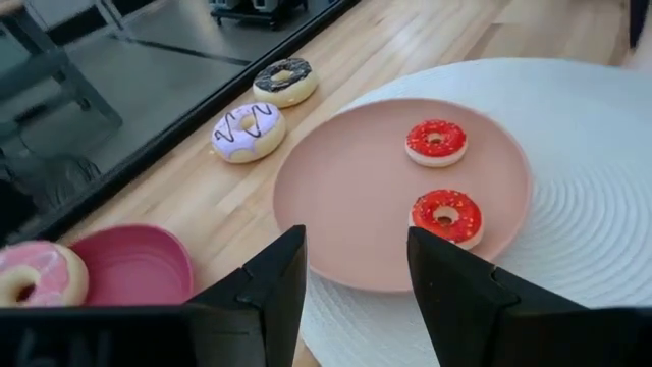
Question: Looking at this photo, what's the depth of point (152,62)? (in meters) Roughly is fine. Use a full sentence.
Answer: The depth of point (152,62) is 2.98 m.

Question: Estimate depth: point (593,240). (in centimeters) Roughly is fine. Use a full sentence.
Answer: Relative to the camera, point (593,240) sits at a depth of 21 cm.

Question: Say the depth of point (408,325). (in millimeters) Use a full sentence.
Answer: The camera is separated from point (408,325) by 205 mm.

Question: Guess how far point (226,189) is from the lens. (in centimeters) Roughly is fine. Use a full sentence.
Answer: The camera is separated from point (226,189) by 33 cm.

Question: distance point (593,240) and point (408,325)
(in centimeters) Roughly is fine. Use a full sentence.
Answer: As the crow flies, point (593,240) to point (408,325) is 13 cm.

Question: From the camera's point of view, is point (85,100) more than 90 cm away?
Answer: yes

